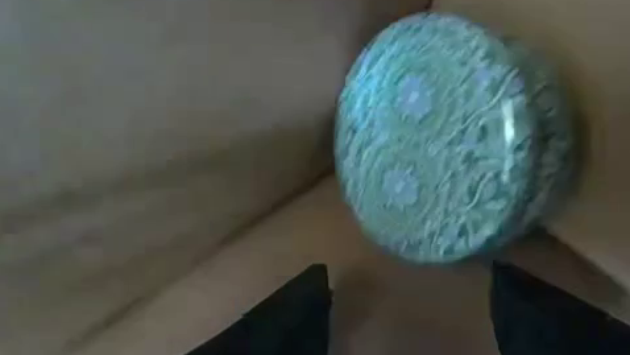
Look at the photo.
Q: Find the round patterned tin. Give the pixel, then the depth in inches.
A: <450, 139>, 4 inches
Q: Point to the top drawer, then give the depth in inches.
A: I can't answer that: there isn't a top drawer in the photo.
